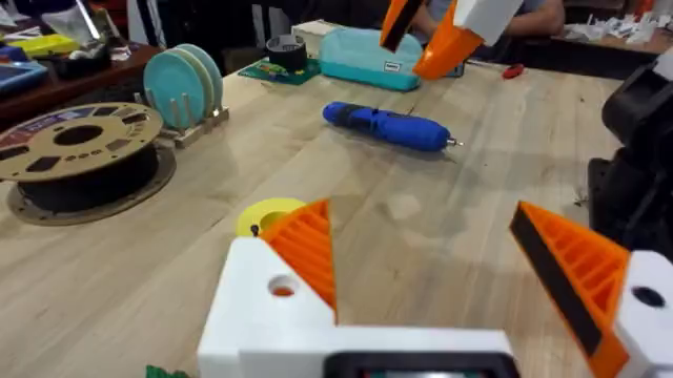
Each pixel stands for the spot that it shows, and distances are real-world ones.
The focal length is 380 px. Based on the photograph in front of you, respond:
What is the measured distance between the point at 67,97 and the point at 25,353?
3.351 feet

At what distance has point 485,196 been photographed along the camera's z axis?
0.477m

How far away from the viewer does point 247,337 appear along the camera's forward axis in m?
0.108

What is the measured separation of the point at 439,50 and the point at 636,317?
20.8cm

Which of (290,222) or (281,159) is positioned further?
(281,159)

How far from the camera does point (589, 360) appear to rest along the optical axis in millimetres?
159

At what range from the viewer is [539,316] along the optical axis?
1.101 feet

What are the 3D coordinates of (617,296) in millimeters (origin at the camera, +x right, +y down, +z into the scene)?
(122, 45, 165)

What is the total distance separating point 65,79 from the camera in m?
1.137

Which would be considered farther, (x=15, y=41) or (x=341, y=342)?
(x=15, y=41)

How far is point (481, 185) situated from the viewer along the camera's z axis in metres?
0.498

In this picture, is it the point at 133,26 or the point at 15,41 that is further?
the point at 133,26

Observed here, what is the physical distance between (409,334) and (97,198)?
46.8 cm

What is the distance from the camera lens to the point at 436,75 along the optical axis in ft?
0.994

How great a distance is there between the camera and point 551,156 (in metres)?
0.554

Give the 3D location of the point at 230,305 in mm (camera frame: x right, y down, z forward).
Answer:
(-33, 36, 123)

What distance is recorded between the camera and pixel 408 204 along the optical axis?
0.467m

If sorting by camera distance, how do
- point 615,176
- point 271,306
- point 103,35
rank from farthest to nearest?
point 103,35 > point 615,176 > point 271,306

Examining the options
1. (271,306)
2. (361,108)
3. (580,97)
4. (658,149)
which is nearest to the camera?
(271,306)

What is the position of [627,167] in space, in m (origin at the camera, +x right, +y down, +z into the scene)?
(0.303, -0.026, 0.395)

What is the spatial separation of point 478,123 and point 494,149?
0.089m

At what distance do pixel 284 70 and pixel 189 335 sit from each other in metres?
0.610

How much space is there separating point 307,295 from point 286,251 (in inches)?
1.17
